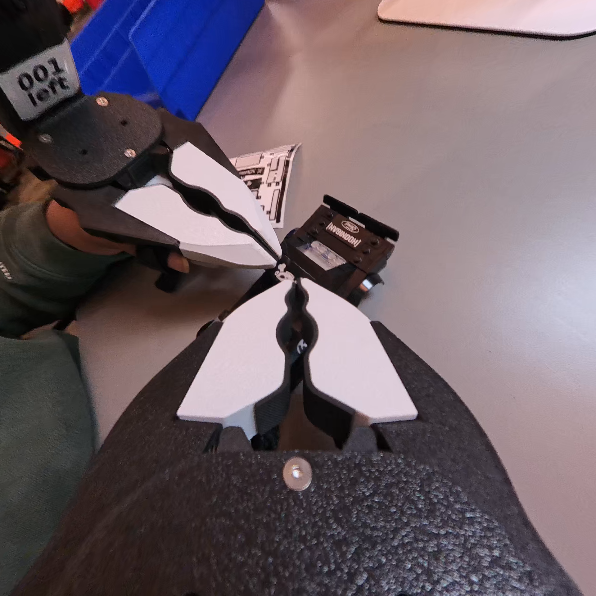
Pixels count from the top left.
range to the surface at (32, 531): 0.16 m
line length the surface at (4, 539) to the surface at (507, 123): 0.43 m
Euclidean distance the surface at (4, 310) to the surface at (32, 531): 0.21 m
foreground pick, the surface at (233, 104) vs the surface at (419, 304): the surface at (419, 304)
d(the surface at (419, 304), the surface at (233, 104)): 0.36 m
depth of the surface at (507, 123): 0.18 m
depth order the surface at (4, 539) vs the surface at (117, 60) - farther: the surface at (117, 60)
estimated depth of the surface at (4, 310): 0.25 m
